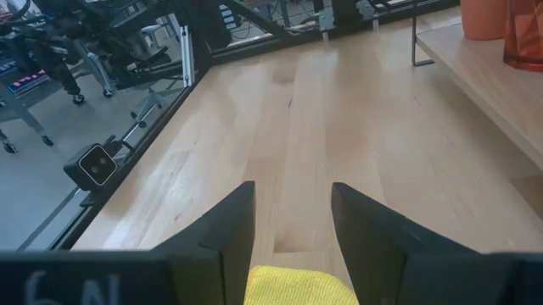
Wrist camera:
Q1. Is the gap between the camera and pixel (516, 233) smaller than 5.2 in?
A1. No.

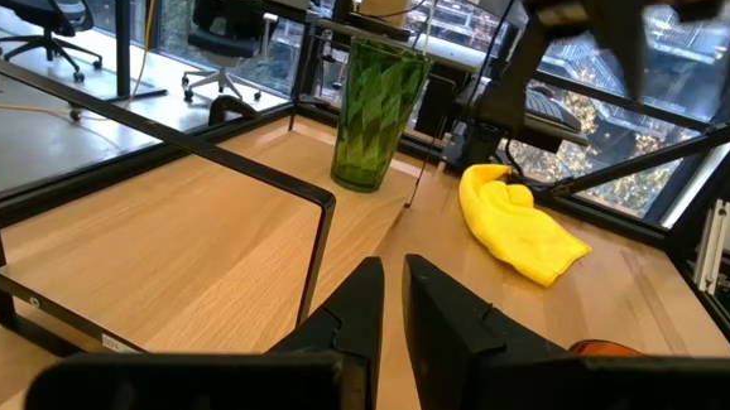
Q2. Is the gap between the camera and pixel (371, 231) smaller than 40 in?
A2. Yes.

